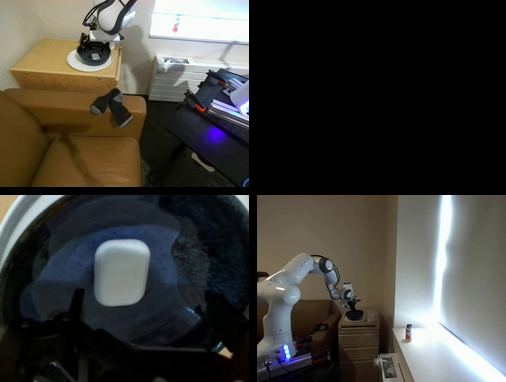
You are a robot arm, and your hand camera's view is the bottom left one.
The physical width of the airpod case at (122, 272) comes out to 0.045 m.
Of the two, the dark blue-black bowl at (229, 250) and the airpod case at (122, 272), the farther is the airpod case.
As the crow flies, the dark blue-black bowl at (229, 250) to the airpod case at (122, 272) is 0.079 m.
